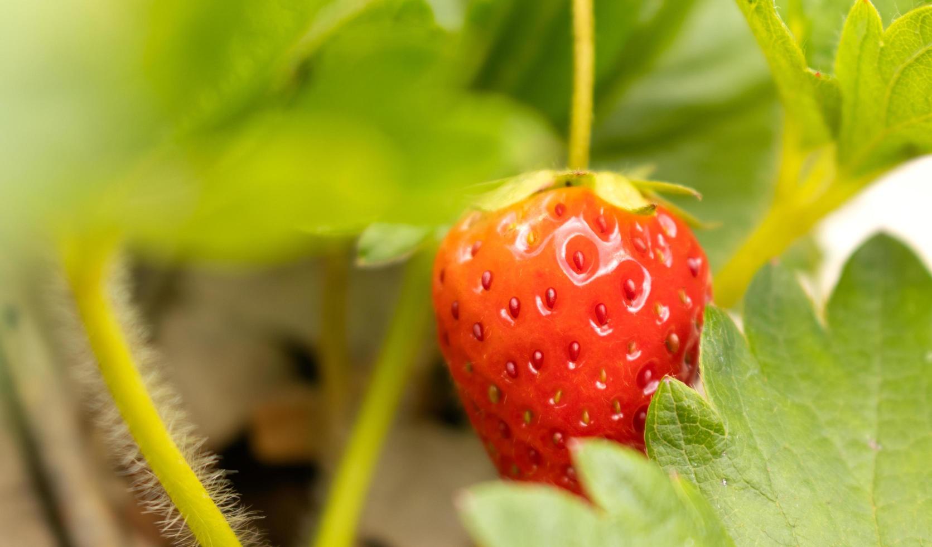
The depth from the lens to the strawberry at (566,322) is 122 mm.
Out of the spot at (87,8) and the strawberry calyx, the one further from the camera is the strawberry calyx.
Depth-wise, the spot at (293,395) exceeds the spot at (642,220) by 61 mm.
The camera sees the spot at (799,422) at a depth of 125 mm.
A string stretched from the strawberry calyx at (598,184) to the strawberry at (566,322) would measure 15 mm.
